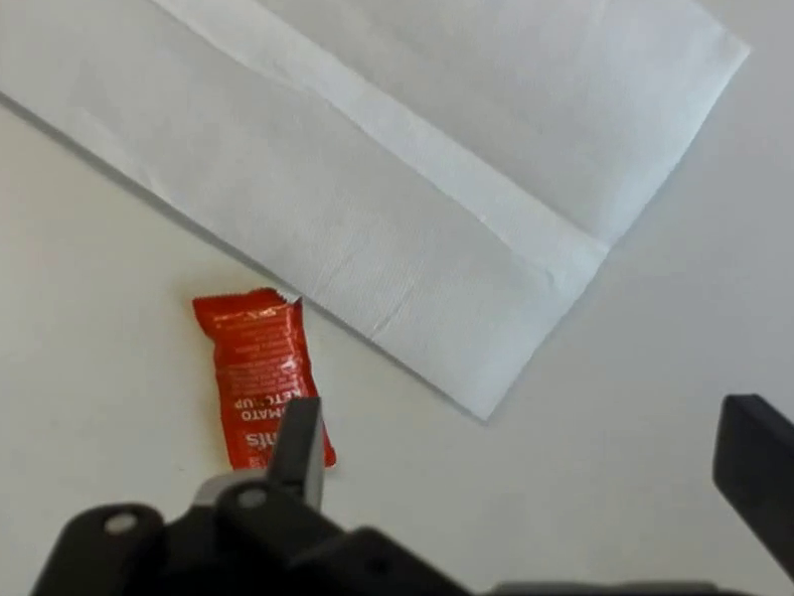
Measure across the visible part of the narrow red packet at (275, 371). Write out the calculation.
Real size: about 3.3 cm
Edge pixels: (218, 385), (309, 364)
Size in the image = sqrt((309 - 218)^2 + (385 - 364)^2) = 93 px
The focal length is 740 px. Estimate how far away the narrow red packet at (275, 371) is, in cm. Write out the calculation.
Depth = focal length * real size / size in the image = 740 * 3.3 / 93 = 26.3 cm
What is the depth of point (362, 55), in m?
0.244
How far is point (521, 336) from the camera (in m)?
0.265
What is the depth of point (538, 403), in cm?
27.0
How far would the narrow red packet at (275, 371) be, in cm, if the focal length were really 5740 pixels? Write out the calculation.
Depth = focal length * real size / size in the image = 5740 * 3.3 / 93 = 203.7 cm
